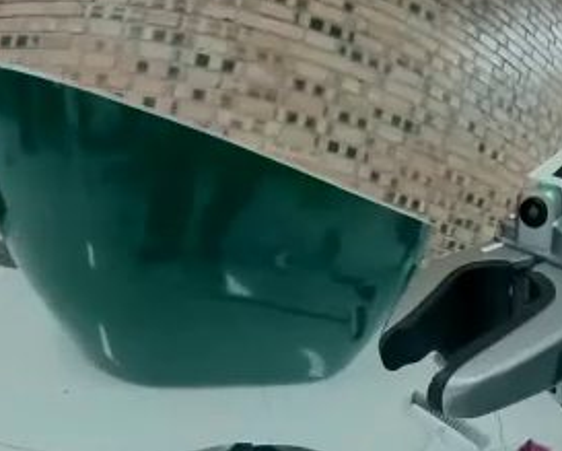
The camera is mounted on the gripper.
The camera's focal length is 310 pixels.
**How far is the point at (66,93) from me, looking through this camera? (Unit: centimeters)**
37.2 cm.

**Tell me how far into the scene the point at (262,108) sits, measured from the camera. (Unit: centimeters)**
111.0 cm.

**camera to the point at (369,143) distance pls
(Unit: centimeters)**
123.2 cm.

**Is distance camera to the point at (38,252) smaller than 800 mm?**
Yes.

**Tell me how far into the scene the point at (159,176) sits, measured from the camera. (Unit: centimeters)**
45.0 cm.

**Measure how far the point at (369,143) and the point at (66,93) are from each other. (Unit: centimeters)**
107.6 cm.

